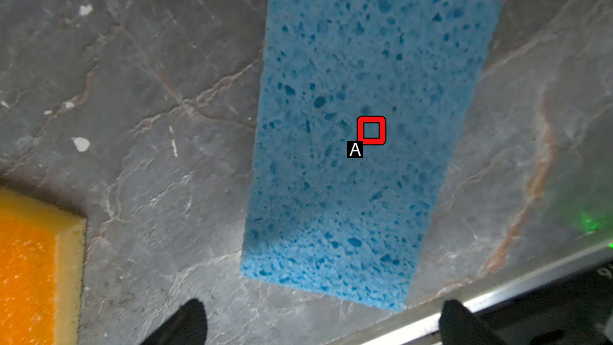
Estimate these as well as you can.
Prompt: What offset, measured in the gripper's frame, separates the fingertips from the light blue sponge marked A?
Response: 19 mm right, then 53 mm up, then 30 mm forward.

